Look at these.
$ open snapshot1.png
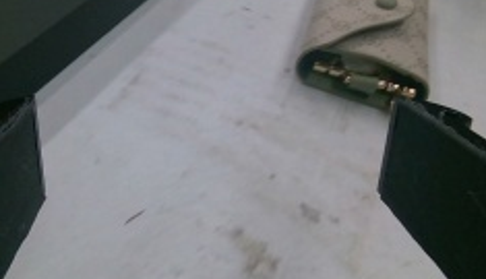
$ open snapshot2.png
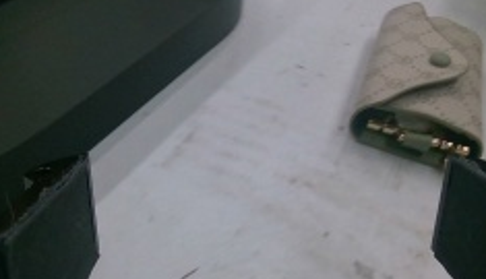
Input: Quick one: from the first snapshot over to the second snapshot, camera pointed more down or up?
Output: Up.
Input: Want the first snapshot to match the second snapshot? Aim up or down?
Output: Up.
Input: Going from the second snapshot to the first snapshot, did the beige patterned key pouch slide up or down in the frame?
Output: Up.
